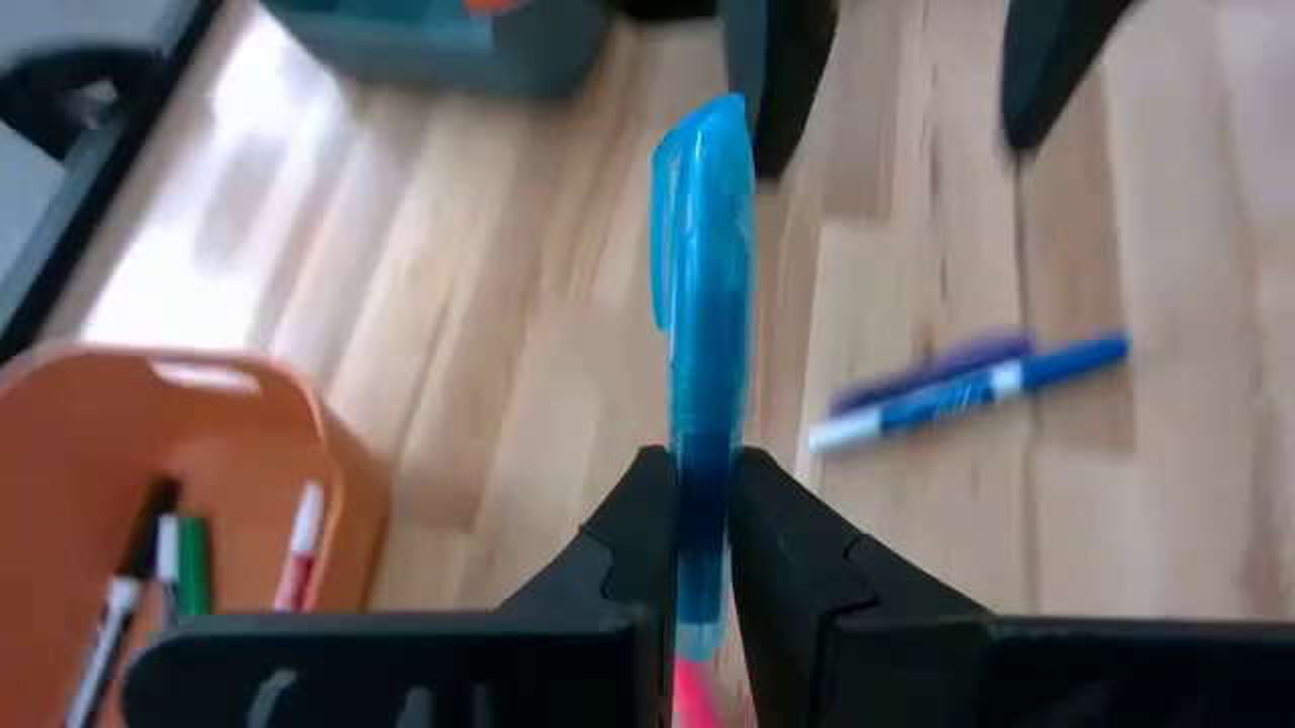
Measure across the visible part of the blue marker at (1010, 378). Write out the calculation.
Physical size ~ 13.5 cm
Endpoints: (810, 442), (1127, 342)
Size in the image = sqrt((1127 - 810)**2 + (442 - 342)**2) = 332 px
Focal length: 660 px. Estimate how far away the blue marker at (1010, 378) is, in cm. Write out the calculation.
Distance from the camera = focal length * physical size / size in the image = 660 * 13.5 / 332 = 26.8 cm
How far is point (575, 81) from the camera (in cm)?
37.3
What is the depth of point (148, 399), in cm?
27.4
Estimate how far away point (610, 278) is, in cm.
32.3
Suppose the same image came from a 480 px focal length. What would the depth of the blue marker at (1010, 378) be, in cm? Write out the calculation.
Distance from the camera = focal length * physical size / size in the image = 480 * 13.5 / 332 = 19.5 cm
